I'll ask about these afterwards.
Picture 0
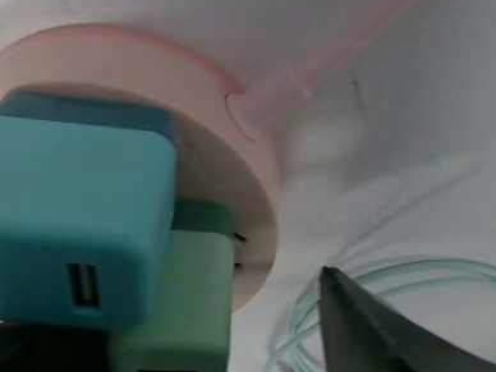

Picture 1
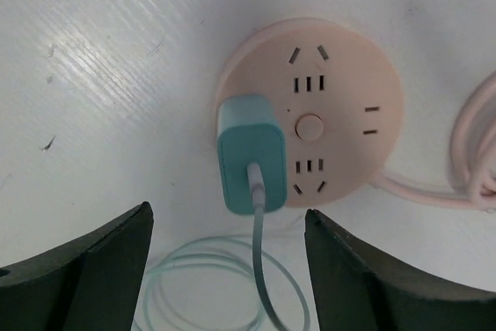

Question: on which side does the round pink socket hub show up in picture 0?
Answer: left

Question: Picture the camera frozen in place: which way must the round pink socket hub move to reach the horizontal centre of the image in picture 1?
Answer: left

